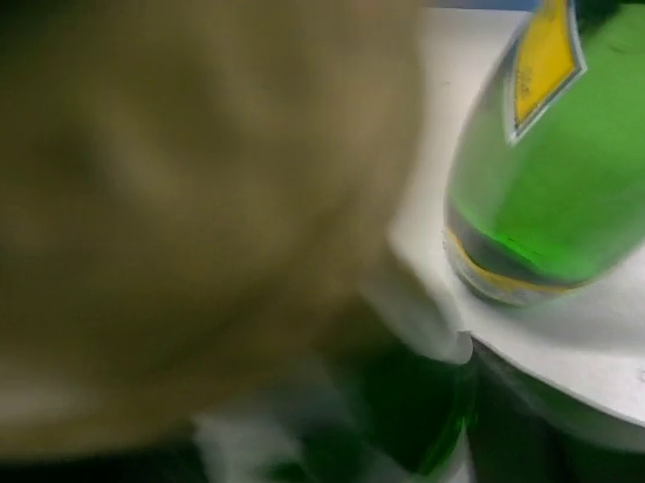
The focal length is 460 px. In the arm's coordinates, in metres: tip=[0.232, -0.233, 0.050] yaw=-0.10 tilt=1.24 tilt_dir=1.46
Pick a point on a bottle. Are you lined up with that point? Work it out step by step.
Bottle: pixel (601, 123)
Going straight down, the gripper lands at: (343, 362)
Gap right in the image ≈ 0.055 m
Gap up in the image ≈ 0.031 m
Image right, in the arm's axes = (cos(yaw), sin(yaw)) = (cos(-0.10), sin(-0.10)) = (0.995, -0.100)
Image up, in the arm's axes = (-sin(yaw), cos(yaw)) = (0.100, 0.995)
Move = gap right · image right + gap up · image up = 0.055 · (0.995, -0.100) + 0.031 · (0.100, 0.995) = (0.058, 0.025) m
Goal = tip + move = (0.232, -0.233) + (0.058, 0.025) = (0.290, -0.208) m
Distance to move = √(0.058² + 0.025²) = 0.063 m
Lined up (within 0.02 m)? 0.063 ≥ 0.02, so no
